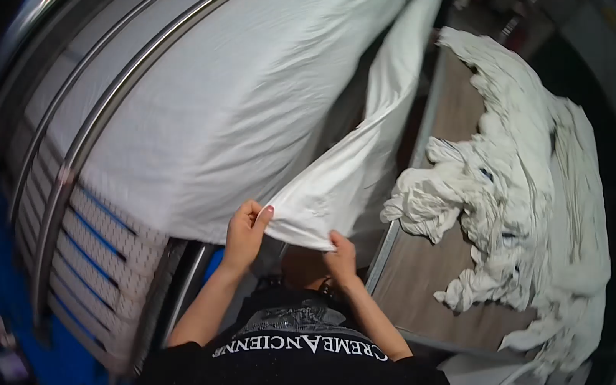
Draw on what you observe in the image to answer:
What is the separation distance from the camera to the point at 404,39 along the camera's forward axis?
2.828 ft

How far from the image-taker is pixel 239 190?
650 mm

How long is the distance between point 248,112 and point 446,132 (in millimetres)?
953

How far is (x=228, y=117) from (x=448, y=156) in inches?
35.10

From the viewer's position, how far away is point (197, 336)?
298mm

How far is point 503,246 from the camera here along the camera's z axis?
721 millimetres

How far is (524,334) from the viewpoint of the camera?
0.694 m

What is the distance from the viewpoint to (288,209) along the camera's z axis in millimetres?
412

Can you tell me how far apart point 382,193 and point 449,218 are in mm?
703

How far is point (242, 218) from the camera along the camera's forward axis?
14.32 inches

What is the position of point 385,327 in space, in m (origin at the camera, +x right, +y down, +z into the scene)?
(0.153, 0.269, 0.398)

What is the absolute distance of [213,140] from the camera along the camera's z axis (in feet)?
1.582

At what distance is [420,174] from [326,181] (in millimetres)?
563

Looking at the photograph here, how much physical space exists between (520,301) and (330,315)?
1143 millimetres

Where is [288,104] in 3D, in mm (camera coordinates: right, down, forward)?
(-63, -272, 699)

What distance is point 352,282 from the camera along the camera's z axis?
1.508 ft

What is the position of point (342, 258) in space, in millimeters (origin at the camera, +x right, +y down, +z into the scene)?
(70, 135, 468)

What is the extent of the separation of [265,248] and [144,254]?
991mm
